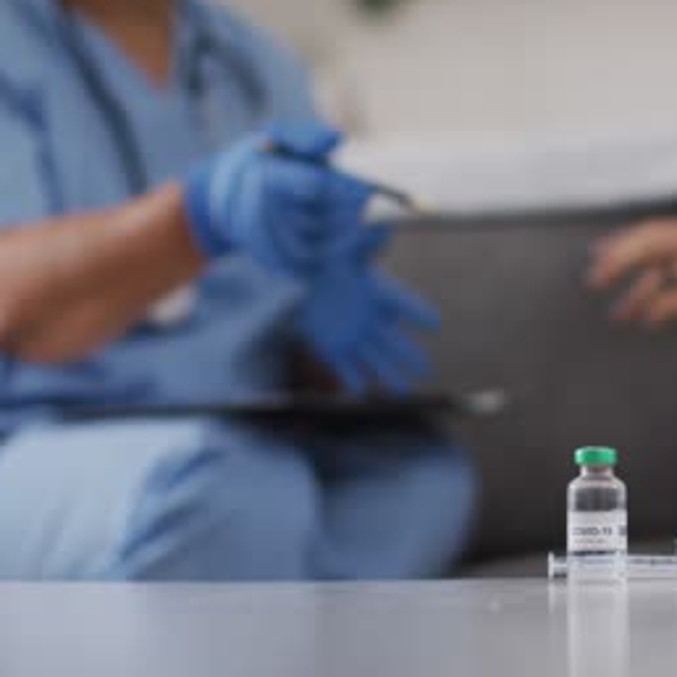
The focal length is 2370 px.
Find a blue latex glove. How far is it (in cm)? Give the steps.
Location: (276, 200)
Endpoints: (187, 203), (371, 195)
Span in pixels = sqrt((371 - 187)**2 + (203 - 195)**2) = 184 px
Real span ~ 17.7 cm
Distance = focal length * real span / span in pixels = 2370 * 17.7 / 184 = 228.0 cm
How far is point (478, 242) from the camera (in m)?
2.832
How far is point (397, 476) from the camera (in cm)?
251.2
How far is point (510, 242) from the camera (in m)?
2.822
